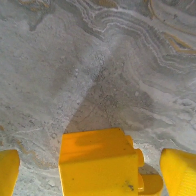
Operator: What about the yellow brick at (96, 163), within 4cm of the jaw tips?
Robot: yes
